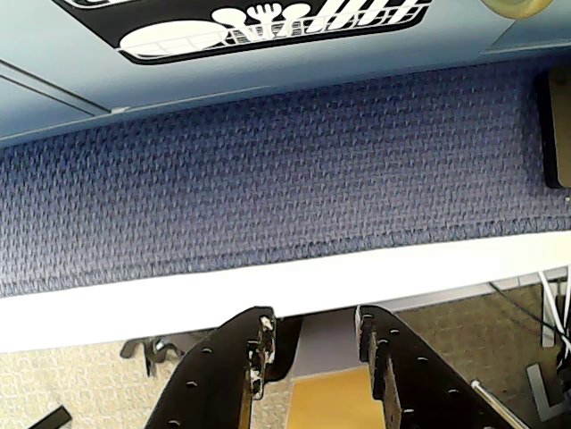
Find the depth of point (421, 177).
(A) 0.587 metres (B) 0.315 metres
(B) 0.315 metres
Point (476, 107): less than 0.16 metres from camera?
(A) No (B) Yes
(A) No
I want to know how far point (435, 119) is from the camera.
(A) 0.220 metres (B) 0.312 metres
(B) 0.312 metres
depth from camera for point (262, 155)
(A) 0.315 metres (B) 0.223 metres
(A) 0.315 metres
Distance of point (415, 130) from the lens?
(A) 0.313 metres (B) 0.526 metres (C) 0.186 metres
(A) 0.313 metres
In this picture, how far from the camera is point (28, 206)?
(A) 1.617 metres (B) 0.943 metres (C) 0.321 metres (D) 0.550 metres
(C) 0.321 metres
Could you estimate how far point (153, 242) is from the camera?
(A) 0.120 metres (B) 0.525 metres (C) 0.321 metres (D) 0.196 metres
(C) 0.321 metres
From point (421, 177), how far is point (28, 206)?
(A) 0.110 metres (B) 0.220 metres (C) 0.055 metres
(B) 0.220 metres
